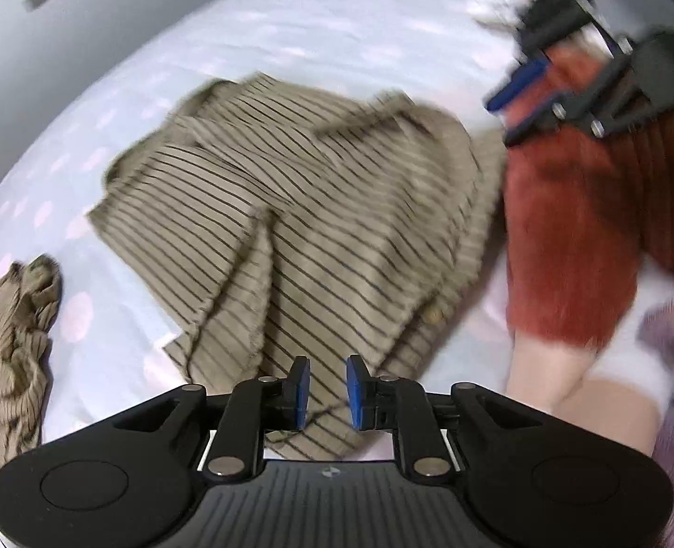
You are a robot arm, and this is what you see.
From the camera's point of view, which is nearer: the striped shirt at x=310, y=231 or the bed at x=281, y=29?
The striped shirt

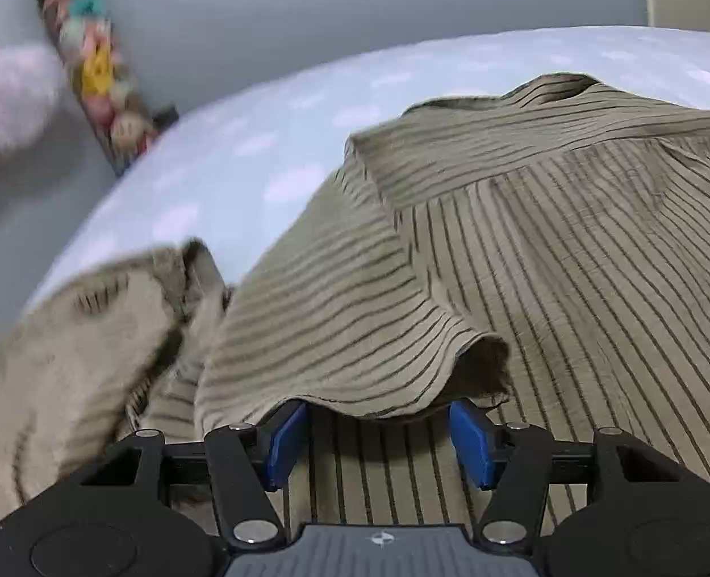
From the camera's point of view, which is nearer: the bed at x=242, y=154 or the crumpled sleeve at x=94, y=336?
The crumpled sleeve

